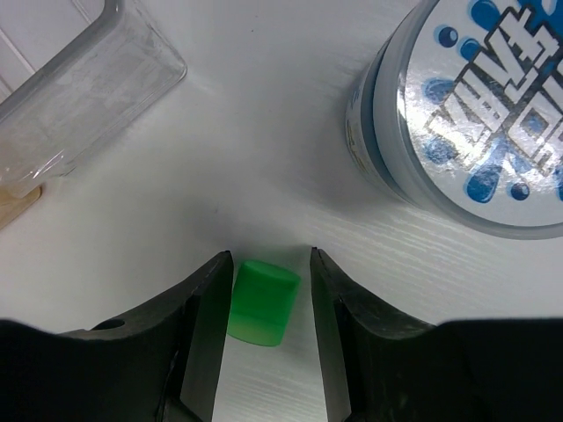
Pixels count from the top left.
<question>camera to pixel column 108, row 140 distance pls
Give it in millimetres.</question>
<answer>145</answer>
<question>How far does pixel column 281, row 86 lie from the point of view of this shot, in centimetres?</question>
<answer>13.9</answer>
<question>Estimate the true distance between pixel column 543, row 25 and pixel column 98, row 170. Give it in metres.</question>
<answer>0.154</answer>
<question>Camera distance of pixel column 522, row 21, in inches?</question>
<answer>2.7</answer>
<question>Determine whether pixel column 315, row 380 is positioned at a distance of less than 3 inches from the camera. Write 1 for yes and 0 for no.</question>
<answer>0</answer>
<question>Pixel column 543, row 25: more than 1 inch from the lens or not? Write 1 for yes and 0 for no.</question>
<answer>1</answer>
